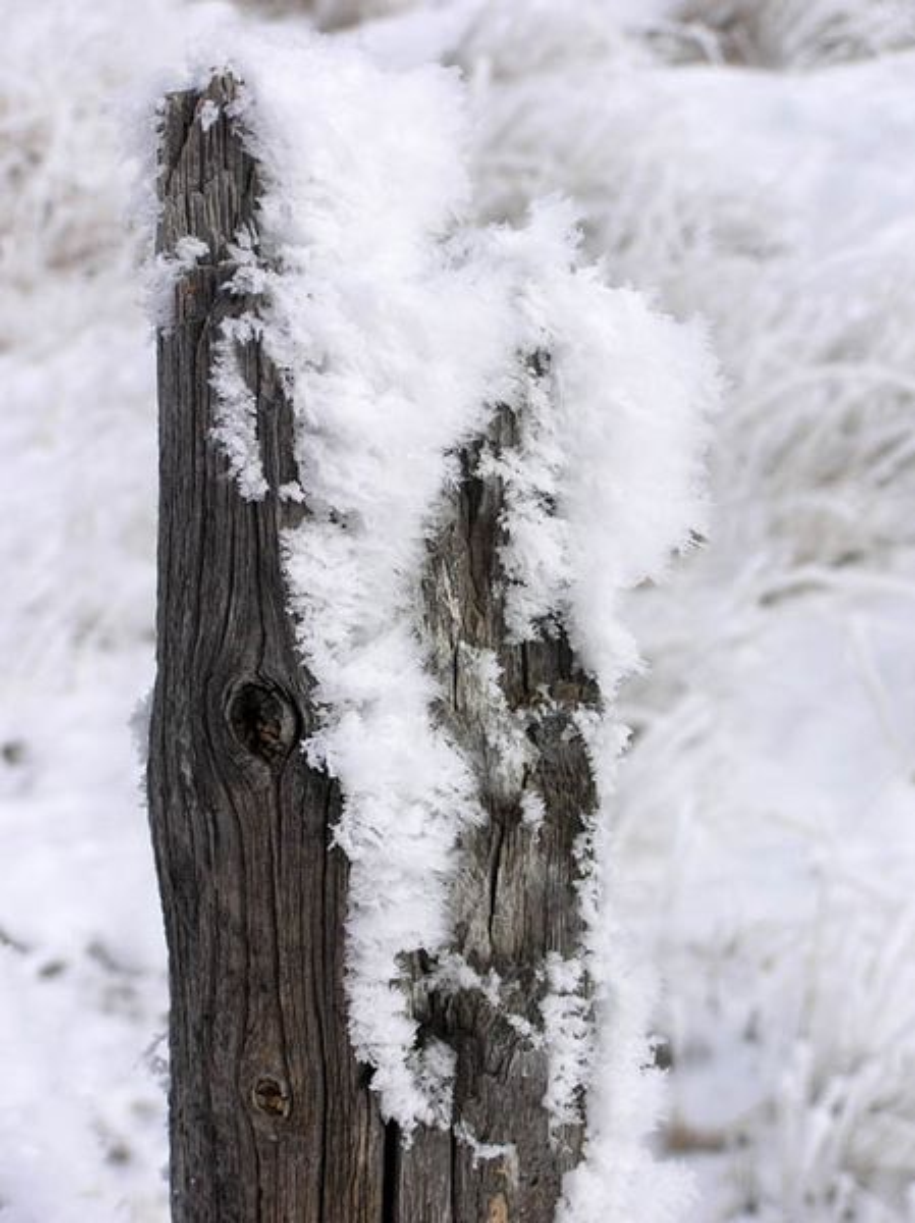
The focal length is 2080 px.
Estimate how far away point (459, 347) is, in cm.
65.7
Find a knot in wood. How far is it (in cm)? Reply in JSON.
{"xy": [263, 720], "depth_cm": 66.1}
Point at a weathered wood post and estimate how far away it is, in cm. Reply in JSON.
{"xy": [280, 812], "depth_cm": 66.7}
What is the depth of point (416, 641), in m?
0.669
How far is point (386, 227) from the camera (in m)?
0.677
